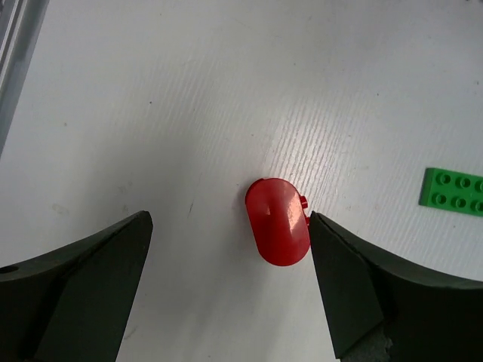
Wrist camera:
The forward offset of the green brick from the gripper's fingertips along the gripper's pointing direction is 0.062 m.
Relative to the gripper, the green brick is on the right.
